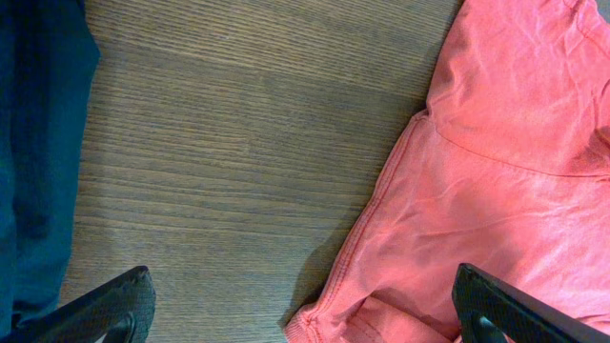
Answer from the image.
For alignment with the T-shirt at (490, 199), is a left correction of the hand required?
no
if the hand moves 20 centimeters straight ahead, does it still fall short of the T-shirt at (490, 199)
no
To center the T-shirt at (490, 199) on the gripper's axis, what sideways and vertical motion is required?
right: 14.8 centimeters / down: 5.6 centimeters
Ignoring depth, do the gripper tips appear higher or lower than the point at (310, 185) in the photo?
lower
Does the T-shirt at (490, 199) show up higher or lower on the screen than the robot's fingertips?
higher
